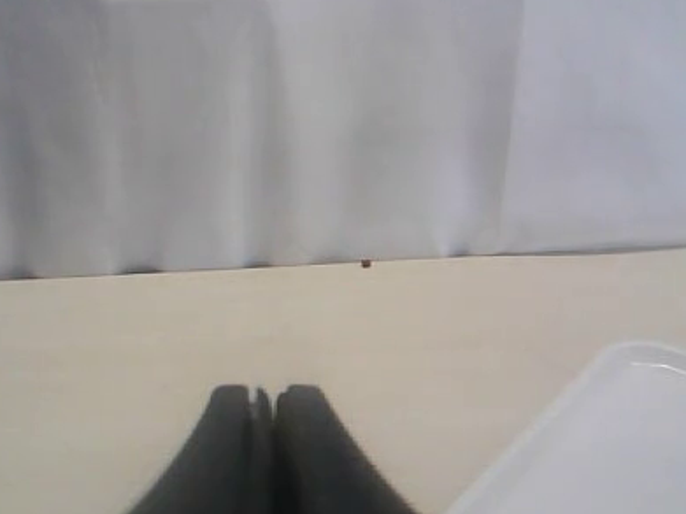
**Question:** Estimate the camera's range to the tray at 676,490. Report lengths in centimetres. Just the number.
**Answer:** 44.3

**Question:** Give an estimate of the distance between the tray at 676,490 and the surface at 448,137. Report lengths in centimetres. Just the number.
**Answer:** 31.4

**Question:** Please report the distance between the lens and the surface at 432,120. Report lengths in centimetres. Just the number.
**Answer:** 65.9

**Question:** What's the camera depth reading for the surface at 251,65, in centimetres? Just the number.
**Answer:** 62.7

